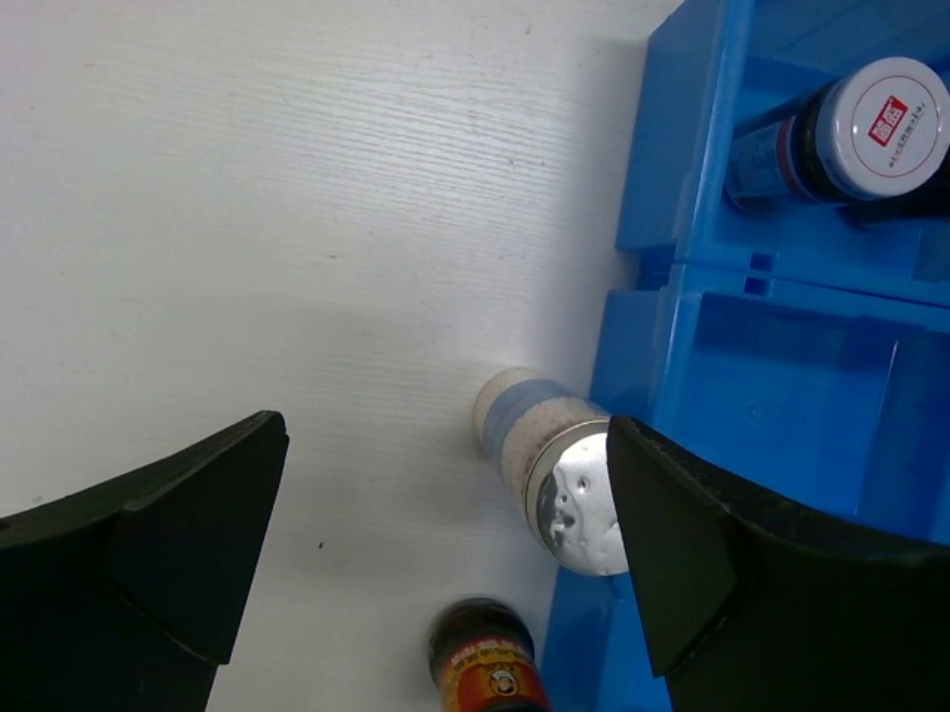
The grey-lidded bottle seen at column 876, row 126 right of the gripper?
yes
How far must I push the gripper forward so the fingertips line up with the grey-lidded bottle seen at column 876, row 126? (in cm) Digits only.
16.8
